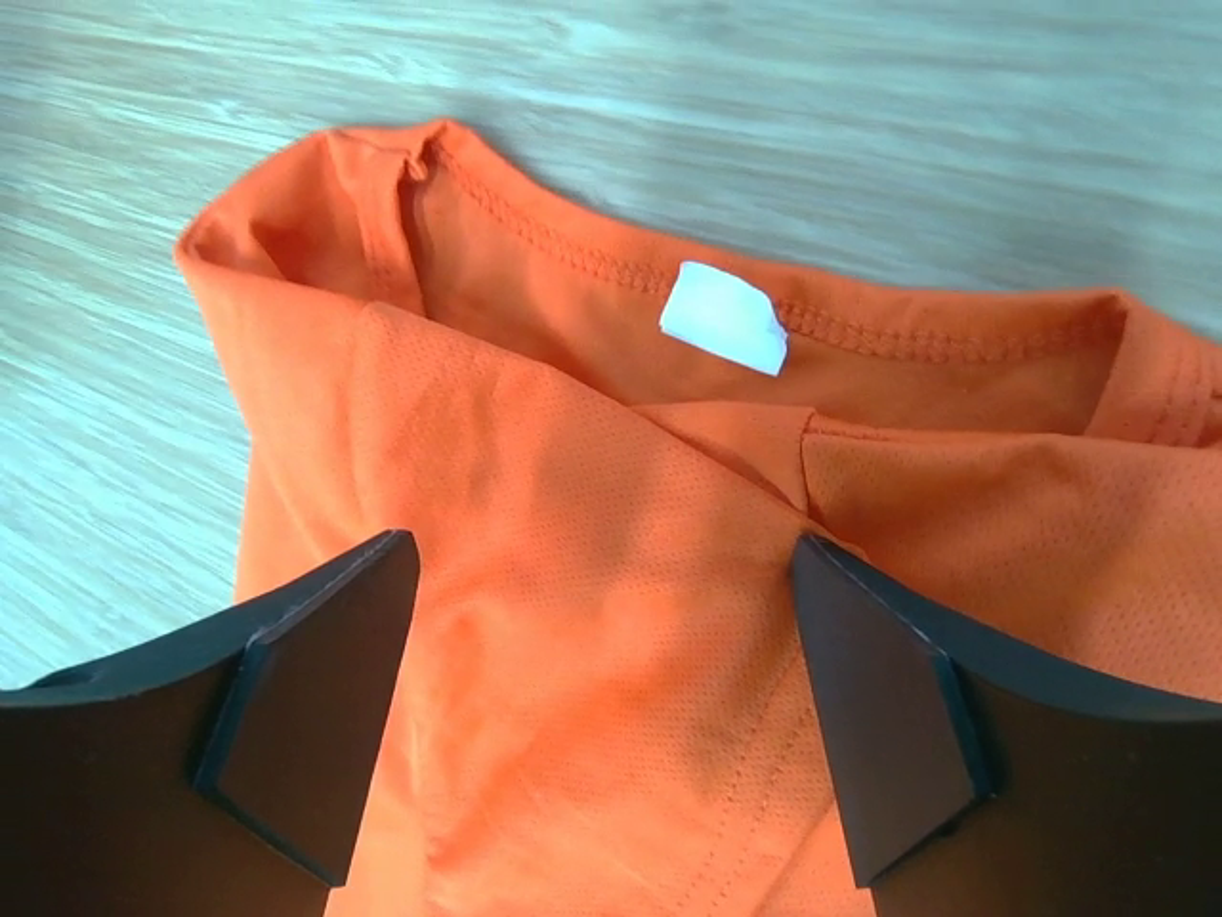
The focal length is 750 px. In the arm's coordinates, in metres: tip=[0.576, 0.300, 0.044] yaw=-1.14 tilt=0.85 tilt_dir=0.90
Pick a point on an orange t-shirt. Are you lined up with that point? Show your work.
Orange t-shirt: at (447, 362)
Spot straight below the gripper: (601, 547)
Gap right in the image ≈ -0.034 m
Gap up in the image ≈ 0.036 m
Image right, in the arm's axes = (cos(yaw), sin(yaw)) = (cos(-1.14), sin(-1.14)) = (0.418, -0.909)
Image up, in the arm's axes = (-sin(yaw), cos(yaw)) = (0.909, 0.418)
Move = gap right * image right + gap up * image up = -0.034 * (0.418, -0.909) + 0.036 * (0.909, 0.418) = (0.019, 0.046) m
Target = tip + move = (0.576, 0.300) + (0.019, 0.046) = (0.595, 0.346) m
Length of the move = sqrt(0.019^2 + 0.046^2) = 0.050 m
Lined up (within 0.02 m)? 0.050 >= 0.02, so no
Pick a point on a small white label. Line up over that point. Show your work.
Small white label: at (715, 314)
Spot straight below the gripper: (601, 547)
Gap right in the image ≈ 0.019 m
Gap up in the image ≈ 0.045 m
Image right, in the arm's axes = (cos(yaw), sin(yaw)) = (cos(-1.14), sin(-1.14)) = (0.418, -0.909)
Image up, in the arm's axes = (-sin(yaw), cos(yaw)) = (0.909, 0.418)
Move = gap right * image right + gap up * image up = 0.019 * (0.418, -0.909) + 0.045 * (0.909, 0.418) = (0.049, 0.002) m
Target = tip + move = (0.576, 0.300) + (0.049, 0.002) = (0.625, 0.302) m
Length of the move = sqrt(0.049^2 + 0.002^2) = 0.049 m
Lined up already (within 0.02 m)? 0.049 >= 0.02, so no
